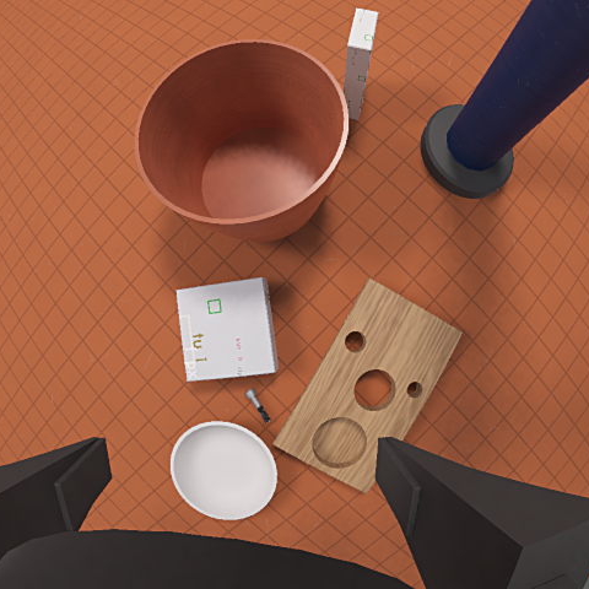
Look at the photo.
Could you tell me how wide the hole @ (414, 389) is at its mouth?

Approximately 13 millimetres.

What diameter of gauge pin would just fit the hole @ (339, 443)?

Approximately 44 millimetres.

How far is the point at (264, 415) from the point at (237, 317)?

Approximately 86 millimetres.

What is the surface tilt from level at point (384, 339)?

Approximately 0°.

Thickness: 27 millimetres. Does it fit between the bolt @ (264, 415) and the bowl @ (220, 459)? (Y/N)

N.

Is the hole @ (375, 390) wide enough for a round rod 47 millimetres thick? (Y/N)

N.

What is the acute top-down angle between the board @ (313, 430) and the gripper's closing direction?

Approximately 59°.

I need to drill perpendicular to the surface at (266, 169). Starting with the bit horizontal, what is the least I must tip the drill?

Approximately 90°.

